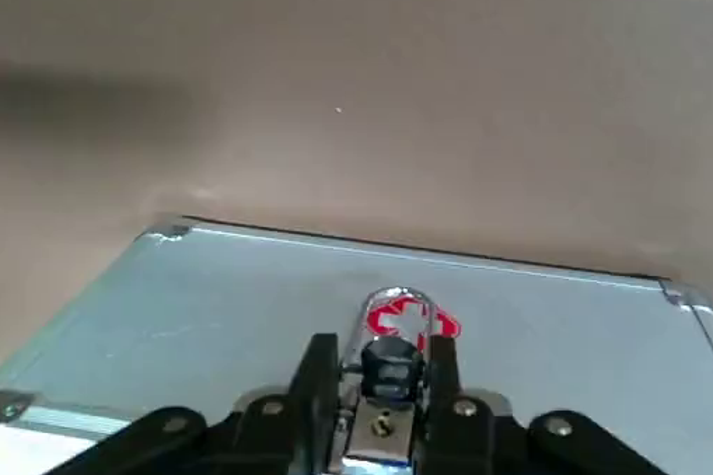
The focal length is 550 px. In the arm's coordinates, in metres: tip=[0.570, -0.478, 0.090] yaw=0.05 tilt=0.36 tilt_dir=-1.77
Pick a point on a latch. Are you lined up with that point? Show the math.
Latch: at (385, 366)
Where the gripper would land: (385, 364)
Error right in the image ≈ 0.001 m
Error up in the image ≈ 0.009 m
Image right, in the arm's axes = (cos(yaw), sin(yaw)) = (cos(0.05), sin(0.05)) = (0.999, 0.050)
Image up, in the arm's axes = (-sin(yaw), cos(yaw)) = (-0.050, 0.999)
Move = error right * image right + error up * image up = 0.001 * (0.999, 0.050) + 0.009 * (-0.050, 0.999) = (0.001, 0.009) m
Target = tip + move = (0.570, -0.478) + (0.001, 0.009) = (0.571, -0.469) m
Length of the move = sqrt(0.001^2 + 0.009^2) = 0.009 m
Lined up (within 0.02 m)? 0.009 < 0.02, so yes
